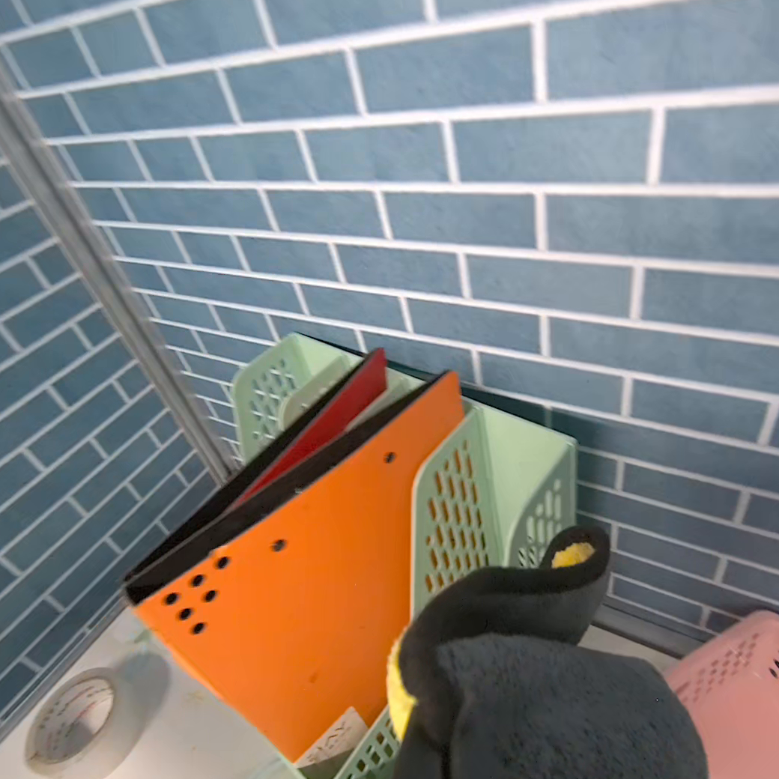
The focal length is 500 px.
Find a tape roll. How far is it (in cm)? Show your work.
Location: (88, 726)
Opposite edges: (49, 696), (118, 765)
Size in pixels = sqrt((118 - 49)**2 + (765 - 696)**2) = 98 px
True size ~ 10.8 cm
Depth = focal length * true size / size in pixels = 500 * 10.8 / 98 = 55.1 cm
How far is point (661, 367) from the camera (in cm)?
35.3
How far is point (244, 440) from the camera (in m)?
0.528
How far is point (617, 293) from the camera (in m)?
0.335
